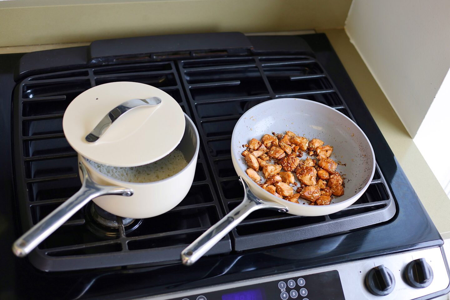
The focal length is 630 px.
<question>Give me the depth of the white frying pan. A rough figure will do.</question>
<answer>128 cm</answer>
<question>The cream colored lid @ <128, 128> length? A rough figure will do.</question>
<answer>20 cm</answer>
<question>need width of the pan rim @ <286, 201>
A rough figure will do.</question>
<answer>25 cm</answer>
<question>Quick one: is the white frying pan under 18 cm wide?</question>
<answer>No</answer>
